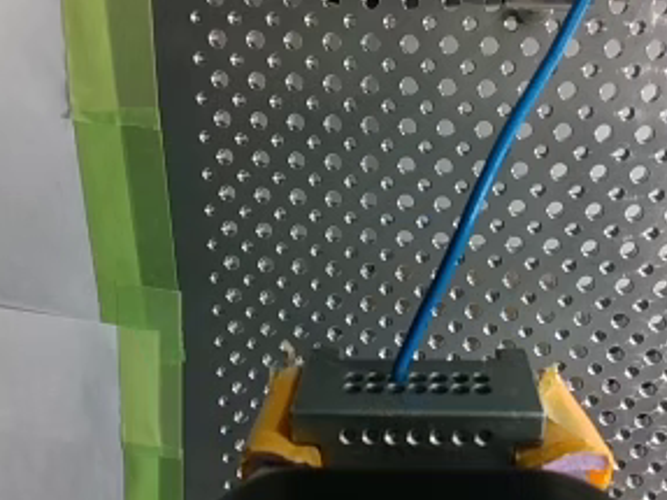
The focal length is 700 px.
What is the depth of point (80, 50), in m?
0.37
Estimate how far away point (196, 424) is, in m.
0.44
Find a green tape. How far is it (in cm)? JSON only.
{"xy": [108, 19], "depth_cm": 36.6}
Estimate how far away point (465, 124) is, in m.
0.36
